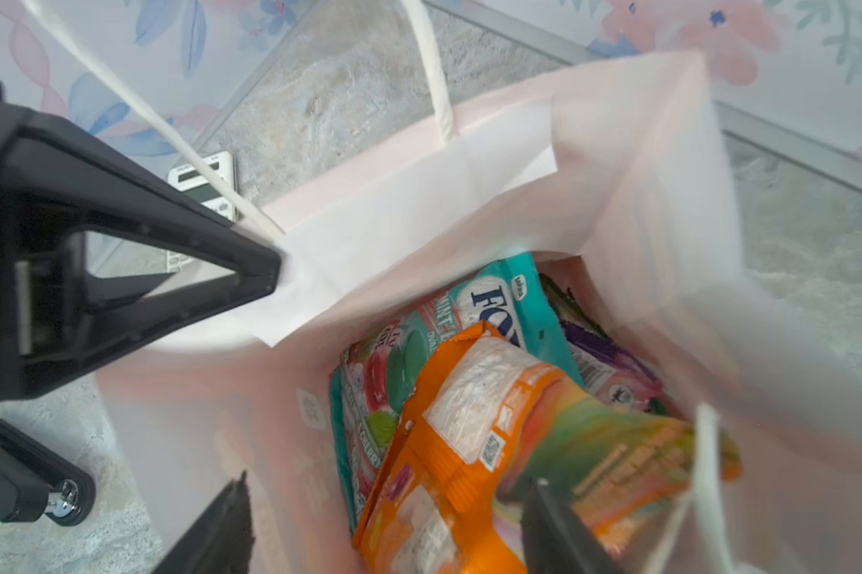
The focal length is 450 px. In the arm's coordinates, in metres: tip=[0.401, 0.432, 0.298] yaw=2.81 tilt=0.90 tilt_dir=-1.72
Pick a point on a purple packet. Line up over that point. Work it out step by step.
Purple packet: at (605, 363)
Spot straight below the gripper: (434, 486)
Gap right in the picture ~ 0.083 m
Gap up in the picture ~ 0.050 m
Picture right, in the arm's axes = (cos(yaw), sin(yaw)) = (cos(2.81), sin(2.81)) = (-0.946, 0.326)
Picture up, in the arm's axes = (-sin(yaw), cos(yaw)) = (-0.326, -0.946)
Move = gap right * picture right + gap up * picture up = 0.083 * (-0.946, 0.326) + 0.050 * (-0.326, -0.946) = (-0.095, -0.020) m
Goal = tip + move = (0.401, 0.432) + (-0.095, -0.020) = (0.306, 0.412) m
Distance to move = sqrt((-0.095)**2 + (-0.020)**2) = 0.097 m
Lined up to begin with (within 0.02 m)? 0.097 >= 0.02, so no
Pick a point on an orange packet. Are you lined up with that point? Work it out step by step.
Orange packet: at (475, 405)
Spot straight below the gripper: (434, 486)
Gap right in the picture ~ 0.018 m
Gap up in the picture ~ 0.028 m
Picture right, in the arm's axes = (cos(yaw), sin(yaw)) = (cos(2.81), sin(2.81)) = (-0.946, 0.326)
Picture up, in the arm's axes = (-sin(yaw), cos(yaw)) = (-0.326, -0.946)
Move = gap right * picture right + gap up * picture up = 0.018 * (-0.946, 0.326) + 0.028 * (-0.326, -0.946) = (-0.026, -0.021) m
Goal = tip + move = (0.401, 0.432) + (-0.026, -0.021) = (0.375, 0.411) m
Distance to move = sqrt((-0.026)**2 + (-0.021)**2) = 0.033 m
Lined up (within 0.02 m)? 0.033 >= 0.02, so no
